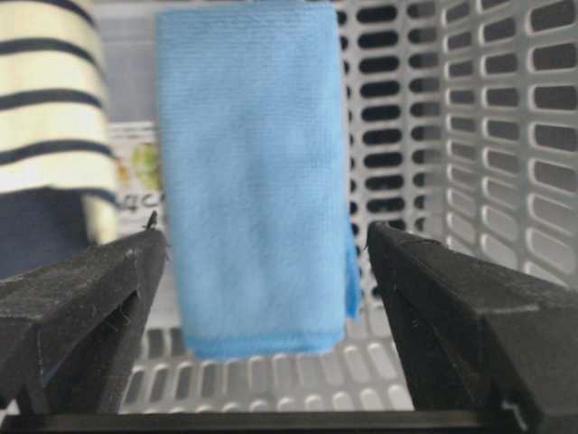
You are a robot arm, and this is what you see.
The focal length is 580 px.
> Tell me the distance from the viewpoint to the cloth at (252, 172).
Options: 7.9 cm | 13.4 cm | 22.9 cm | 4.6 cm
22.9 cm
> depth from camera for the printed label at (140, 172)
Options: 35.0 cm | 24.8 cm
24.8 cm
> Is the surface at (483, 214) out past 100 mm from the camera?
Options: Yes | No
Yes
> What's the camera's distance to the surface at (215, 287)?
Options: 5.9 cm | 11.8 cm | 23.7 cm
23.7 cm
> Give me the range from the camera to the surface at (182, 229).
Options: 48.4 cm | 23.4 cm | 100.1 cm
23.4 cm
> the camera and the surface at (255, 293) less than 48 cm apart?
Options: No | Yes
Yes
